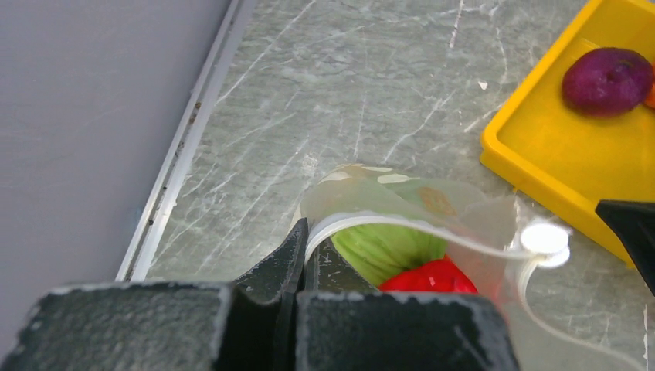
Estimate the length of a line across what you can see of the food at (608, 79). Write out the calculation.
True span ≈ 7.1 cm
Edge pixels: (608, 48), (608, 117)
Span in pixels = 117 − 48 = 69 px
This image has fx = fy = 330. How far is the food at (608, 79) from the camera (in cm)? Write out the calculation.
Depth = focal length × true span ÷ span in pixels = 330 × 7.1 ÷ 69 = 34.0 cm
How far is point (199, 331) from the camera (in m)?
0.03
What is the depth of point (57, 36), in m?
0.28
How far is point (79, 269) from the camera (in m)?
0.35
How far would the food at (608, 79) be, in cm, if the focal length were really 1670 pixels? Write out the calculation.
Depth = focal length × true span ÷ span in pixels = 1670 × 7.1 ÷ 69 = 171.8 cm
